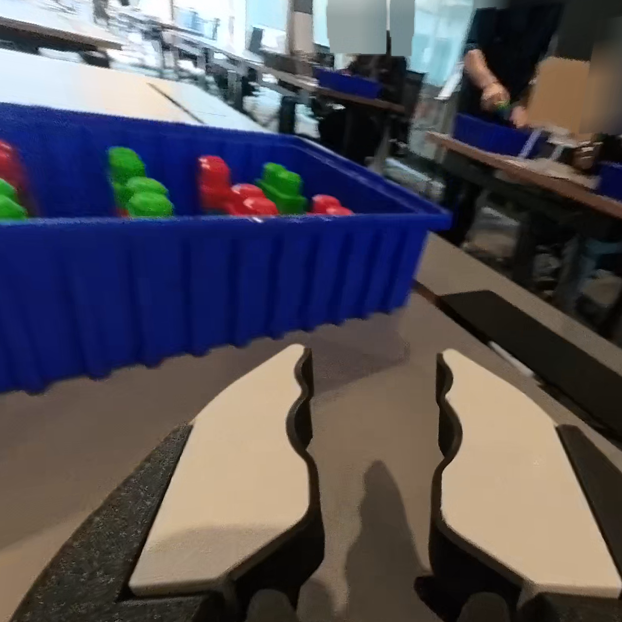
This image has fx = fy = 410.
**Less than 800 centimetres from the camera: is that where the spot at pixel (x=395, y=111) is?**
Yes.

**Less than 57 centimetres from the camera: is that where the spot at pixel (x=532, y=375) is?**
Yes.

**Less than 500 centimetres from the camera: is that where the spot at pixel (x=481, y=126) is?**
Yes.

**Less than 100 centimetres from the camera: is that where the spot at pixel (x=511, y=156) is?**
No.

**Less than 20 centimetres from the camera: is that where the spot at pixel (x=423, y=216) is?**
No.

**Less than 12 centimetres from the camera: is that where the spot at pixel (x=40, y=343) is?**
No.

